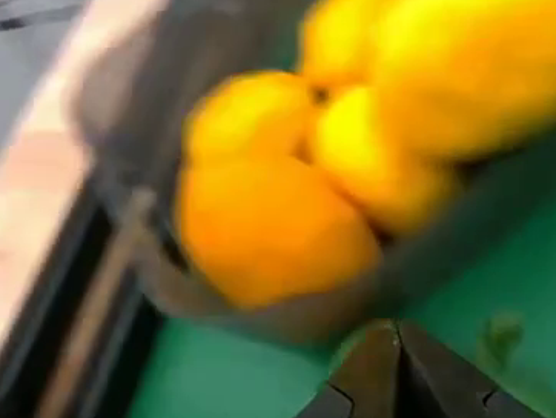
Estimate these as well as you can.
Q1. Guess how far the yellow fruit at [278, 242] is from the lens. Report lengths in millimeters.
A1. About 154 millimeters.

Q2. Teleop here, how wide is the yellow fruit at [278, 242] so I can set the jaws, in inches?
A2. About 2.2 inches.

